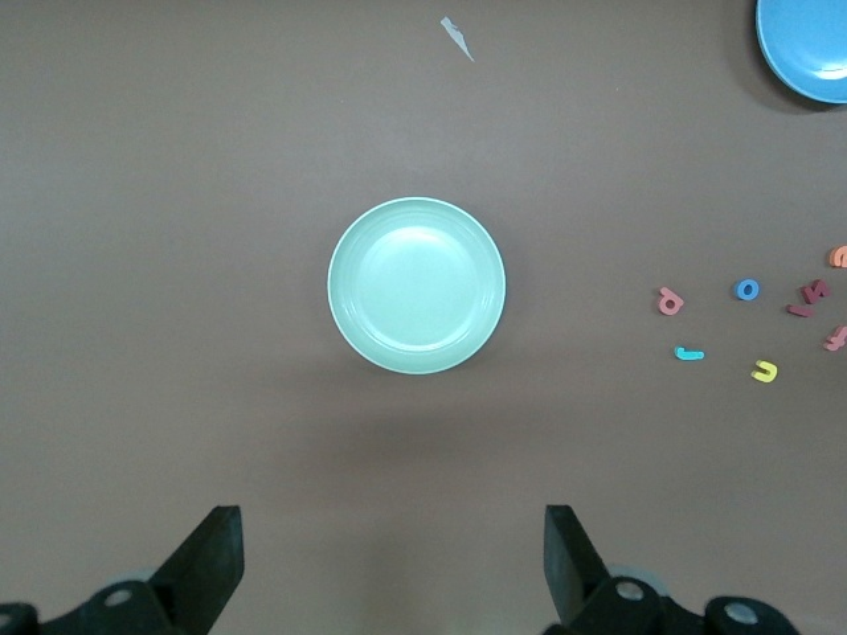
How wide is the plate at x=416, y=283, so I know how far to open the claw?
about 19.6 cm
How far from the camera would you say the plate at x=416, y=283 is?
about 58.9 cm
